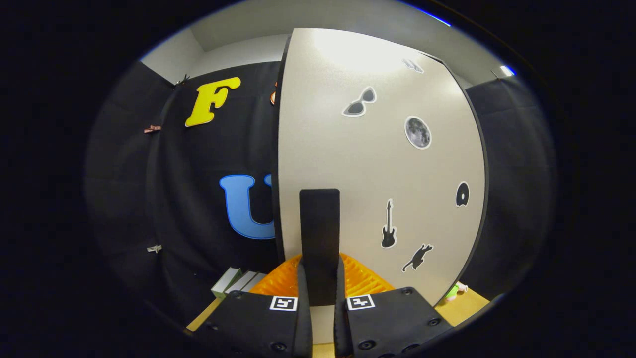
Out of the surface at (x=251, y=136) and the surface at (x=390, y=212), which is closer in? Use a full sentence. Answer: For the surface at (x=251, y=136) versus the surface at (x=390, y=212), closer to the camera is the surface at (x=390, y=212).
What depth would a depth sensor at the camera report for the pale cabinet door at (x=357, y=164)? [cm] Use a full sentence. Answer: From the viewpoint of this photo, the pale cabinet door at (x=357, y=164) is 16.9 cm away.
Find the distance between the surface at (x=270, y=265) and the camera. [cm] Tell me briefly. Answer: The camera depth at the surface at (x=270, y=265) is 63.6 cm.
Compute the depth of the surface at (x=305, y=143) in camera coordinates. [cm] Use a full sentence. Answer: From the viewpoint of this photo, the surface at (x=305, y=143) is 16.3 cm away.
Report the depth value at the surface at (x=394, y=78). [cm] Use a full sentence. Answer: From where the picture was taken, the surface at (x=394, y=78) is about 16.6 cm away.
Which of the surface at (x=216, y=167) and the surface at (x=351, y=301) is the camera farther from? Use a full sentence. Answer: Of the surface at (x=216, y=167) and the surface at (x=351, y=301), the one sitting further away is the surface at (x=216, y=167).
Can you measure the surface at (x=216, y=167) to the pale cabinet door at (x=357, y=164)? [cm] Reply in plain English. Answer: Straight-line distance, the surface at (x=216, y=167) to the pale cabinet door at (x=357, y=164): 62.7 cm.
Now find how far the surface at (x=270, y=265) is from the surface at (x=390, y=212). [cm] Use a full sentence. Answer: The estimated distance from the surface at (x=270, y=265) to the surface at (x=390, y=212) is 68.0 cm.
